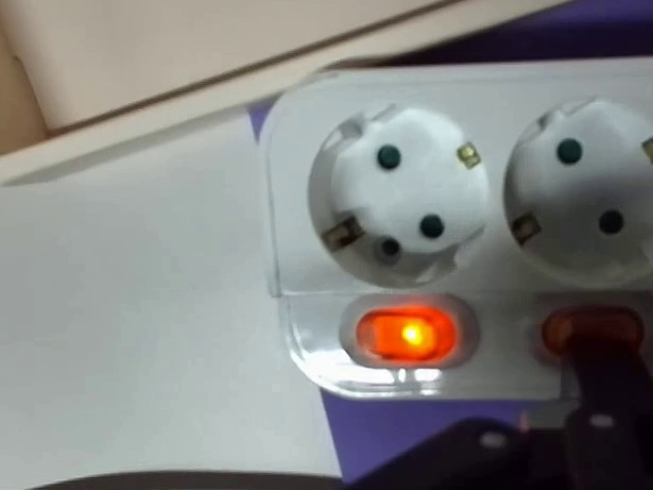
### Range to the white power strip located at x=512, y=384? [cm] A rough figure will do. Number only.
16

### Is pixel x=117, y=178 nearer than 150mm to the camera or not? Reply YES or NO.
NO.

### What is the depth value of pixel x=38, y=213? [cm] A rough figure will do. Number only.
23

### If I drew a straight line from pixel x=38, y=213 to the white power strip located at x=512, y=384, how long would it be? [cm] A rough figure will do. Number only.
14

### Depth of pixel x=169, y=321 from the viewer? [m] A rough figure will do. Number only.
0.23

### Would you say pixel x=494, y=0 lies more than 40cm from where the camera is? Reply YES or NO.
NO.

